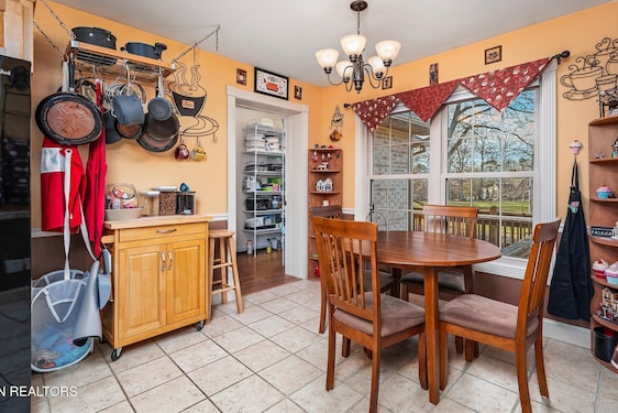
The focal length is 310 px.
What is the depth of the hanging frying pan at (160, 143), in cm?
271.3
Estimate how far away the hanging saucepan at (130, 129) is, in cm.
250.7
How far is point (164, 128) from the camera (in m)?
2.69
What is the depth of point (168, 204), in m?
2.66
